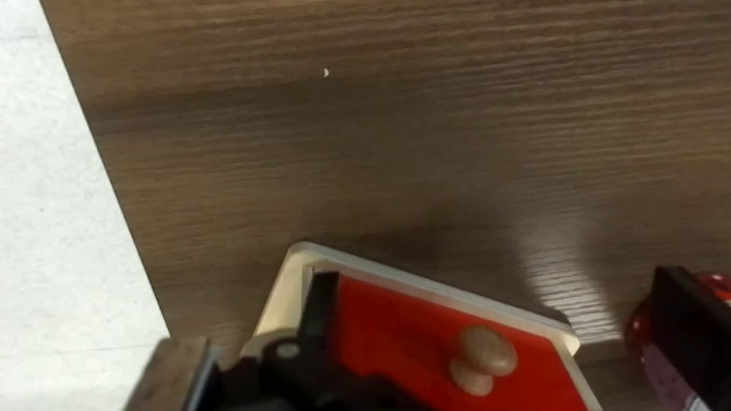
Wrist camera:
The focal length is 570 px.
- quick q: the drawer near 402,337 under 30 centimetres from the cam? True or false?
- true
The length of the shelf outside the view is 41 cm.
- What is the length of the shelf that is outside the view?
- The shelf is 41 cm long.
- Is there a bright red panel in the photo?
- Yes, there is.
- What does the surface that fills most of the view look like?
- It is a dark brown surface with a wood-grain pattern.
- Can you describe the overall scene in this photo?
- A close view from above shows a dark brown wood-grain surface with a pale, light-coloured area along the left side. At the bottom is a light-edged wooden item with a bright red panel and a rounded wooden knob, partly hidden by blurry dark gripper parts. Something shiny and red is partly visible at the right edge.
